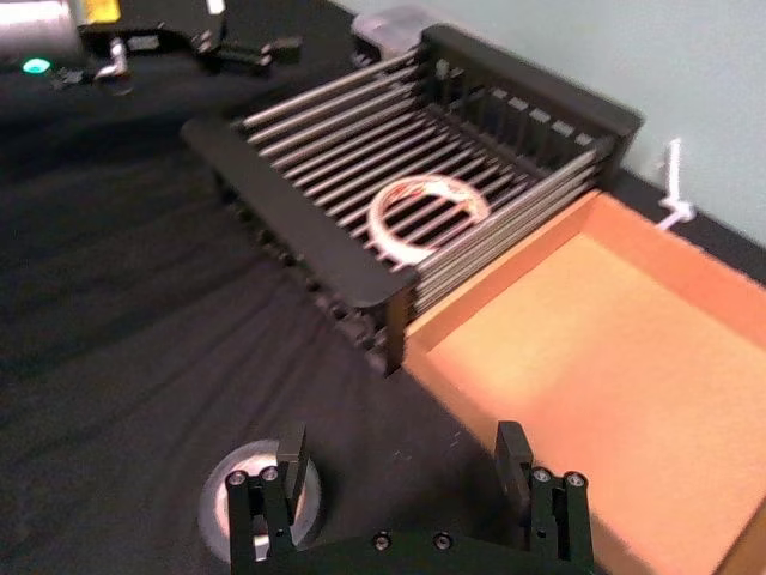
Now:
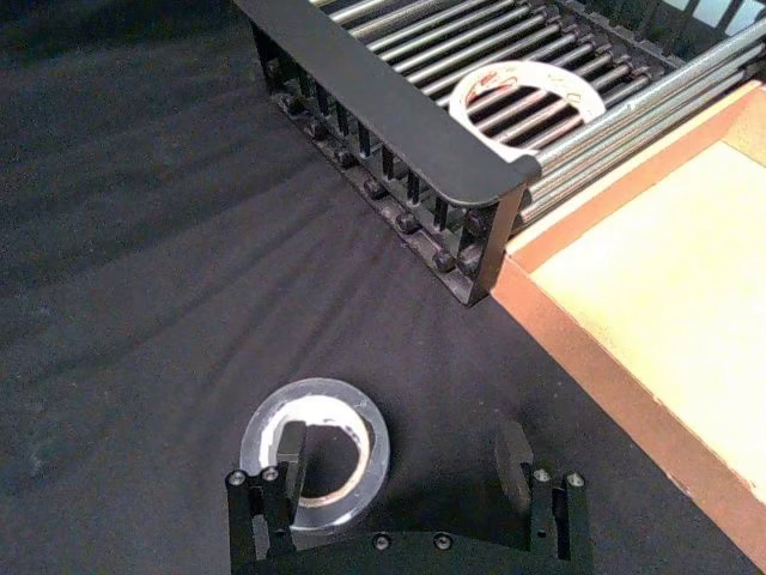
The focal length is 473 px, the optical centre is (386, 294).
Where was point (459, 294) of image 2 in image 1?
[378, 366]
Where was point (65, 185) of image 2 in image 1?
[47, 289]
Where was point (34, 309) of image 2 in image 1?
[20, 399]
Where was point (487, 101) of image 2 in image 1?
[400, 207]
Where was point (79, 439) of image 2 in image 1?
[61, 508]
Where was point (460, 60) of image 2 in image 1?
[378, 174]
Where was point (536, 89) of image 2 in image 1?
[438, 197]
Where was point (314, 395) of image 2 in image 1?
[261, 454]
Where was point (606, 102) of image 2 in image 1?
[491, 206]
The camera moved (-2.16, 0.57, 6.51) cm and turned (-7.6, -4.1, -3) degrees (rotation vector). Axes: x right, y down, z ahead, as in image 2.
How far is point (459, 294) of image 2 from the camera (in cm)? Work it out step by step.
Match in image 1: (378, 366)
Lens distortion: small
With the camera's turn undone = (378, 366) rotated by (7.6, 4.1, 3) degrees = (410, 303)
Shift in x = 410 − 459 = -49 px
Pixels from centre = 410 − 386 = 24 px
Depth = (focal length × move right − pixels from centre × move ahead) / shift = (473 × (-2.16) − 24 × 6.51) / (-49) = (-1021.68 − 156.24) / (-49) = -1177.92 / (-49) = 24.0 cm
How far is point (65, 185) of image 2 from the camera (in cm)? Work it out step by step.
Match in image 1: (47, 289)
Lens distortion: small
With the camera's turn undone = (47, 289) rotated by (7.6, 4.1, 3) degrees = (94, 211)
Shift in x = 94 − 65 = 29 px
Pixels from centre = 94 − 386 = -292 px
Depth = (focal length × move right − pixels from centre × move ahead) / shift = (473 × (-2.16) − (-292) × 6.51) / 29 = (-1021.68 − (-1900.92)) / 29 = 879.24 / 29 = 30.3 cm
